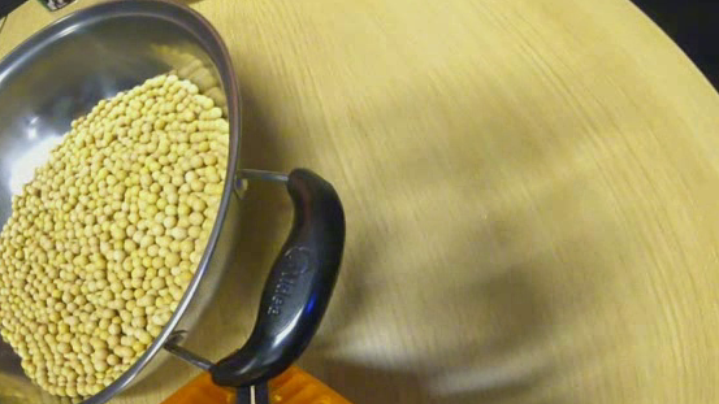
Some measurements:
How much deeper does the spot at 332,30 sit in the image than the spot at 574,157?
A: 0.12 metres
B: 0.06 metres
B: 0.06 metres
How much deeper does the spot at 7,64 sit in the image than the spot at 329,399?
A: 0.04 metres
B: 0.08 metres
B: 0.08 metres
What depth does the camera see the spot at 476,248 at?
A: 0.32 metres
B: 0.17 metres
B: 0.17 metres
